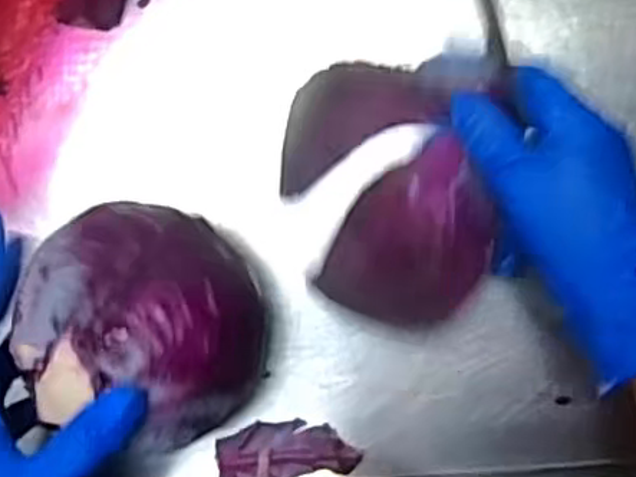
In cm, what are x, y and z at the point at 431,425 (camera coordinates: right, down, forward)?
(6.0, 10.1, 49.4)

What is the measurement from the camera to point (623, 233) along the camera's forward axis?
1.279 ft

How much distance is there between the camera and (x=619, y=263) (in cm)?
38.6

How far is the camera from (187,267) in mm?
393

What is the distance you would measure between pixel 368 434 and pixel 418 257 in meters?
0.108

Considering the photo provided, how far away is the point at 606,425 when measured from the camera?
481 mm

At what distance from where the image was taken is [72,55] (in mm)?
486

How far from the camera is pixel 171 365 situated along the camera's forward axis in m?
0.380

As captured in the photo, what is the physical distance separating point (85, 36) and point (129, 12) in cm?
2.7

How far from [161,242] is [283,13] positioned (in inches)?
6.44

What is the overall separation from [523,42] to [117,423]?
0.924 ft

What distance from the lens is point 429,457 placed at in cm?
49.2

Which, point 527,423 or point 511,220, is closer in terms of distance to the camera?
point 511,220

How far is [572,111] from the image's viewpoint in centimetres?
41.3

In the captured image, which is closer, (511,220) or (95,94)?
(511,220)

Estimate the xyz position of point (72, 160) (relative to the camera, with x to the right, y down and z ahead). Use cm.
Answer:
(-13.7, -4.3, 50.0)

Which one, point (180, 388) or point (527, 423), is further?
point (527, 423)

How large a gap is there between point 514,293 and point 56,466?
25.5cm

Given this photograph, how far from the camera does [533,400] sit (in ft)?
1.609

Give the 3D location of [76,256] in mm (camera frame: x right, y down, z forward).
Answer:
(-107, 8, 396)
